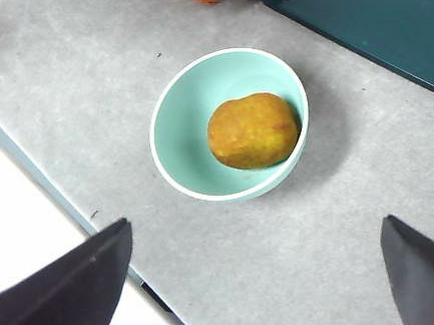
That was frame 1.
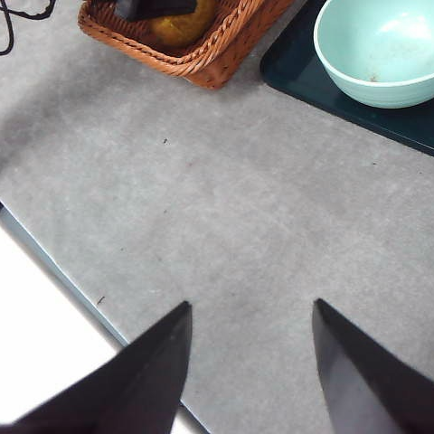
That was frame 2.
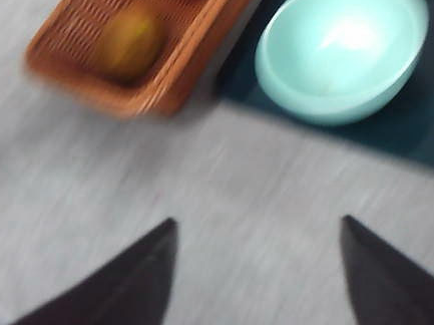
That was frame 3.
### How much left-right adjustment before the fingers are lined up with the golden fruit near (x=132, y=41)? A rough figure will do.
Maybe 119 millimetres to the left.

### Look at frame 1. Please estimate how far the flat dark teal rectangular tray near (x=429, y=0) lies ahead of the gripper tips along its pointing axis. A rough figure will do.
The flat dark teal rectangular tray near (x=429, y=0): 288 millimetres.

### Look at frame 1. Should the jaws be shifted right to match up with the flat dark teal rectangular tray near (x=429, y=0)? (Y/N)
Y.

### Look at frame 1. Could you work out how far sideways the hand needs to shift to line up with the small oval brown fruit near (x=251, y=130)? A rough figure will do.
Close to 4 millimetres to the left.

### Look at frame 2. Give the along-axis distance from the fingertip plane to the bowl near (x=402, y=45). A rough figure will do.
Looks like 269 millimetres.

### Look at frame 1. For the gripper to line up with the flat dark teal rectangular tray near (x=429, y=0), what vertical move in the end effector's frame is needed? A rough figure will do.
Shift 30 millimetres up to line up.

